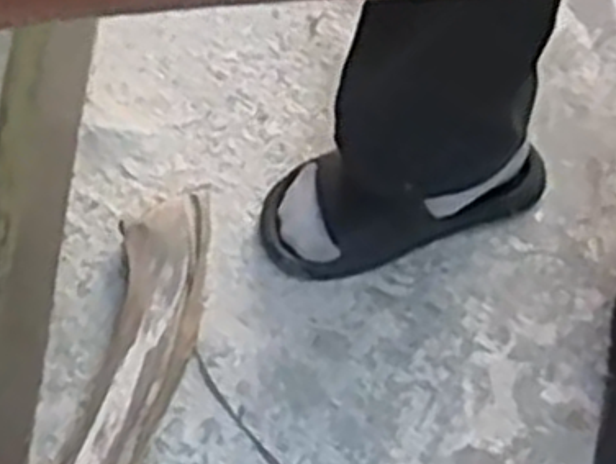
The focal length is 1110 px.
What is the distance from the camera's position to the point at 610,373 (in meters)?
1.034

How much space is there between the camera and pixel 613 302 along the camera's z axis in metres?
1.068

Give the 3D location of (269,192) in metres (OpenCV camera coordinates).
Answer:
(-0.038, -0.038, 1.084)

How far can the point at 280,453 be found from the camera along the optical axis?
0.981 metres

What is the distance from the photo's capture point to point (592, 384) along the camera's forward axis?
102.8cm

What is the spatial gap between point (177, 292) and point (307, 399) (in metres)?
0.152

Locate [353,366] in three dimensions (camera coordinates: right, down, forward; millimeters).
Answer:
(40, 121, 1024)

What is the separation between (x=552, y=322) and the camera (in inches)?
41.67

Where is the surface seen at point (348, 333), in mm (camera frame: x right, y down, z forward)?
(36, 93, 1037)

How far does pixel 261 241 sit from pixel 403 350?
16.7cm

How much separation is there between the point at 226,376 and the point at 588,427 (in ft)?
1.051

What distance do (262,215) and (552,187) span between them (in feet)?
0.926

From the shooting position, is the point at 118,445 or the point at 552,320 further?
the point at 552,320

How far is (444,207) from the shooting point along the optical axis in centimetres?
103.1

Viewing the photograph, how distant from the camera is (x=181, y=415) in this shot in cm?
98.1

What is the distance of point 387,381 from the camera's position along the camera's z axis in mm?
1020

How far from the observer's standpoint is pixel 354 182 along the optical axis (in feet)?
3.364

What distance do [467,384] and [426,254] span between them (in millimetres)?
127

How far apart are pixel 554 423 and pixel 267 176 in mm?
347
